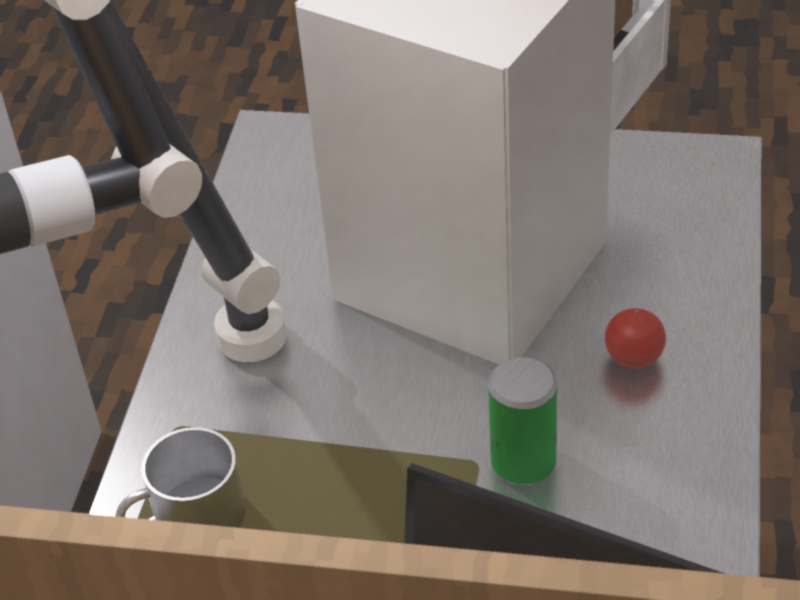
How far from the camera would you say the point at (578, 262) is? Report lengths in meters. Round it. 1.8
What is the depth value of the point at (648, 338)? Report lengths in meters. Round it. 1.6
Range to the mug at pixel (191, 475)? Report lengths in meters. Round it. 1.6
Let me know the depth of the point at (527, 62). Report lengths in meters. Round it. 1.5
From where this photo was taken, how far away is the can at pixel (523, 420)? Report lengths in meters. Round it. 1.5
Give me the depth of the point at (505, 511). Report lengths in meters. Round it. 1.3
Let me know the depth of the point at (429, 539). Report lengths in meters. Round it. 1.4
